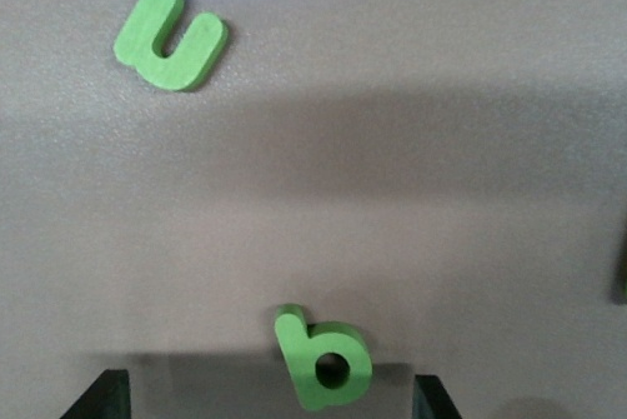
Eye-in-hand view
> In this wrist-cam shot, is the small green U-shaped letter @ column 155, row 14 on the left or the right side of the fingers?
left
